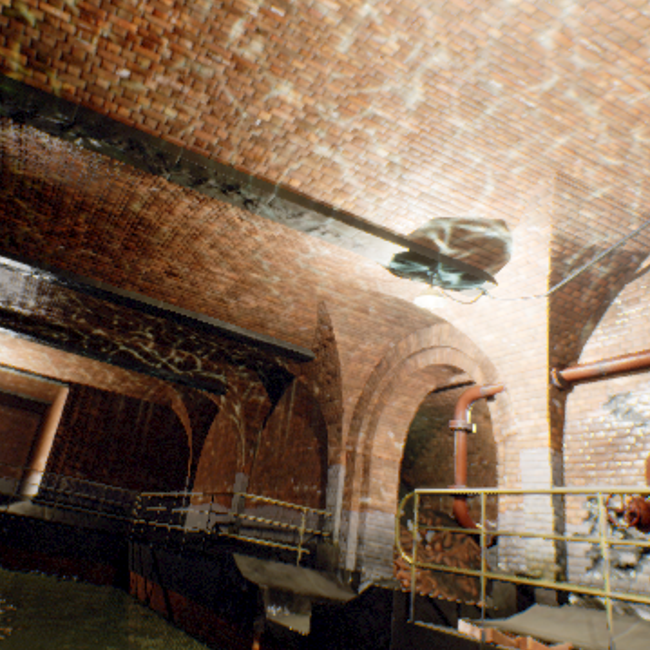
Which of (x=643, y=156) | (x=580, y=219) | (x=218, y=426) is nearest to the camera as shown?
(x=643, y=156)

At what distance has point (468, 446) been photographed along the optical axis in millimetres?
16505

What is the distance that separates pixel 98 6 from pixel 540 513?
25.9 ft

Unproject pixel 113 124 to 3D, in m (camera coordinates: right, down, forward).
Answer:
(-2.40, -2.28, 6.08)

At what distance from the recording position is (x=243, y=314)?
11.5 meters

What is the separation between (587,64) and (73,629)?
17.2 metres

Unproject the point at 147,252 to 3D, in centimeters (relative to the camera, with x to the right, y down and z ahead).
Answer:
(-317, -129, 980)

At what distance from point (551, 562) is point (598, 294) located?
3.46 m

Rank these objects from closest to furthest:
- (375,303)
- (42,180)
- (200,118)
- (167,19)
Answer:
(167,19)
(200,118)
(42,180)
(375,303)

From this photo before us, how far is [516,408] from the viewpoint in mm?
8862

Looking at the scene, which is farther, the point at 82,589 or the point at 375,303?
the point at 82,589

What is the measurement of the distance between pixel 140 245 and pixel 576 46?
703cm

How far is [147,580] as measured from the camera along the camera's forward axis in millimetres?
14432

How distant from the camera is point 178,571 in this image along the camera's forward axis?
1262 centimetres

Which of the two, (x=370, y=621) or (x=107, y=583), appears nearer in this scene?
(x=370, y=621)

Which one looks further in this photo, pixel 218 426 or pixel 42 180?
pixel 218 426

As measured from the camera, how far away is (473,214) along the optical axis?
757cm

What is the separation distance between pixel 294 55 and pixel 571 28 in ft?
7.82

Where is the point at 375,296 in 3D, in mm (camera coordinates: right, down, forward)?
(813, -554, 10469)

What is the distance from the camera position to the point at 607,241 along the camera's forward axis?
309 inches

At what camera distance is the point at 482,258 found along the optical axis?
8309 millimetres

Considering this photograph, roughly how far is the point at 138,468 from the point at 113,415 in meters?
1.98

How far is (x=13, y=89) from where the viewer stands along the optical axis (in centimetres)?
556
